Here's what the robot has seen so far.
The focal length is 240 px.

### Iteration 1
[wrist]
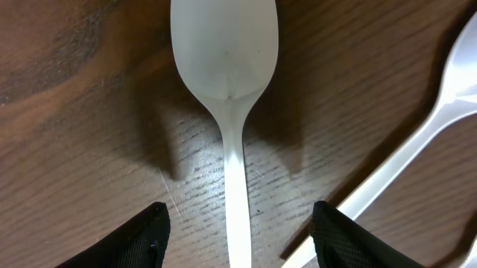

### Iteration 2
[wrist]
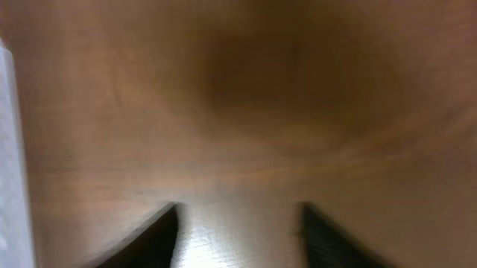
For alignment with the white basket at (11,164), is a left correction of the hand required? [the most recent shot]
Yes.
